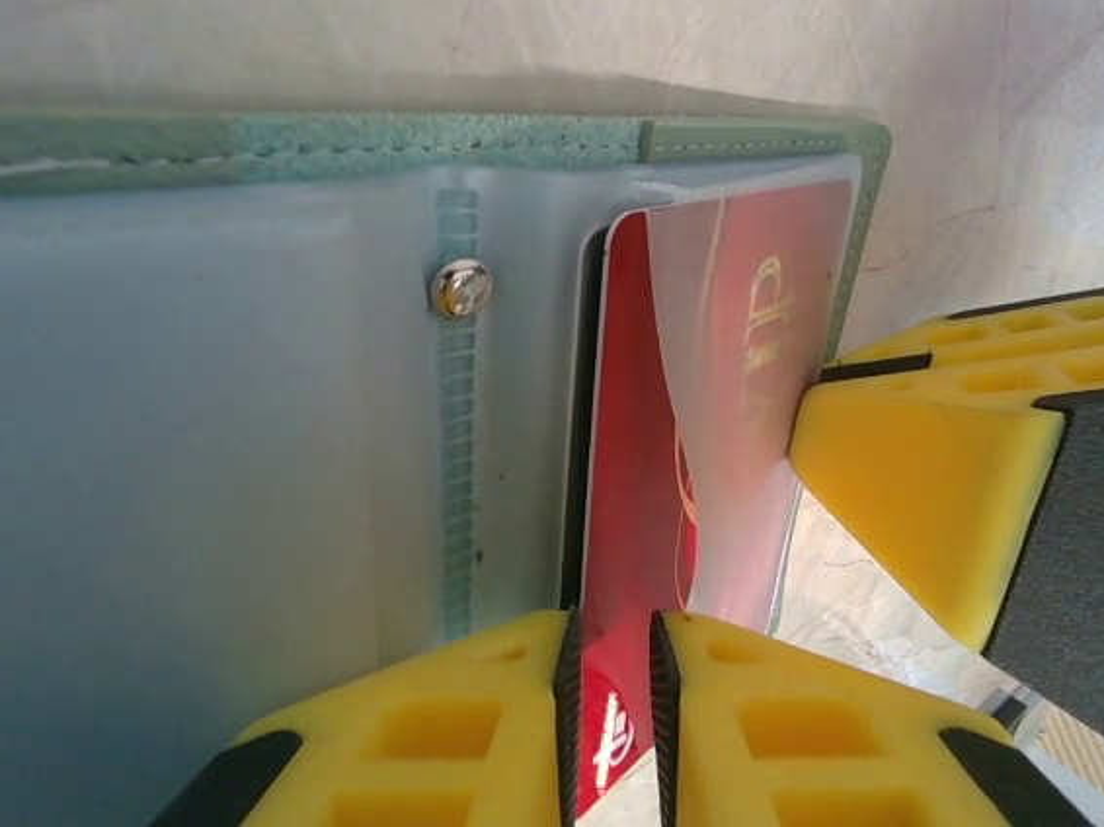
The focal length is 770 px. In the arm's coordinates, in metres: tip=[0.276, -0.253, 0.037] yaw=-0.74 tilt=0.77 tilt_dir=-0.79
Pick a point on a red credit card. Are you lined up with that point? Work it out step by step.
Red credit card: at (664, 457)
Where the gripper would land, going straight down: (533, 581)
Offset right in the picture ≈ 0.020 m
Offset up in the picture ≈ 0.013 m
Picture right, in the arm's axes = (cos(yaw), sin(yaw)) = (cos(-0.74), sin(-0.74)) = (0.738, -0.674)
Picture up, in the arm's axes = (-sin(yaw), cos(yaw)) = (0.674, 0.738)
Move = offset right * picture right + offset up * picture up = 0.020 * (0.738, -0.674) + 0.013 * (0.674, 0.738) = (0.024, -0.004) m
New position = tip + move = (0.276, -0.253) + (0.024, -0.004) = (0.300, -0.257) m
Distance to move = sqrt(0.024^2 + (-0.004)^2) = 0.024 m
Lined up (within 0.02 m)? 0.024 >= 0.02, so no
